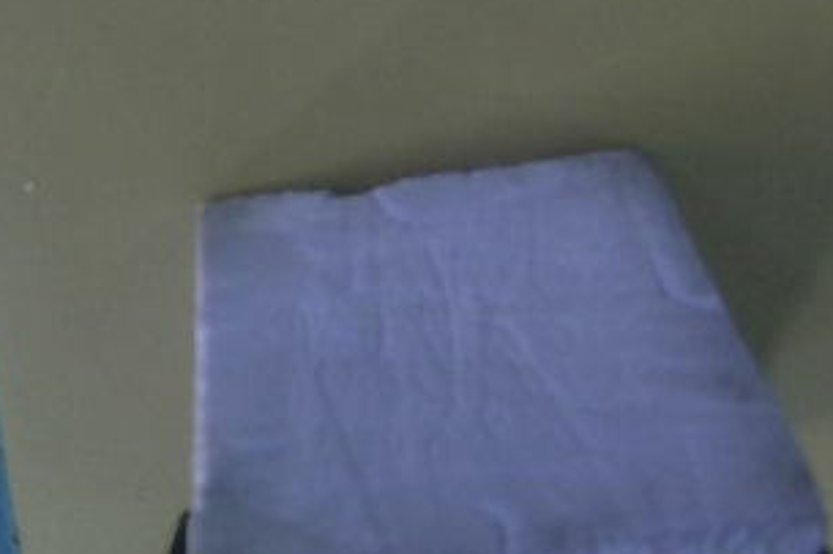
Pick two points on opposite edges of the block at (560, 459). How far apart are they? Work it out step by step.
Real span ≈ 5.9 cm
Edges: (195, 459), (804, 459)
Span in pixels = 804 - 195 = 609 px
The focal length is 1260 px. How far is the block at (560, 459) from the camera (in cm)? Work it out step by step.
Depth = focal length × real span / span in pixels = 1260 × 5.9 / 609 = 12.2 cm
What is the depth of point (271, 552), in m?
0.115
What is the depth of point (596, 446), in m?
0.124
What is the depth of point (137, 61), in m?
0.150
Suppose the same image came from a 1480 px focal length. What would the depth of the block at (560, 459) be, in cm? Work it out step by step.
Depth = focal length × real span / span in pixels = 1480 × 5.9 / 609 = 14.3 cm
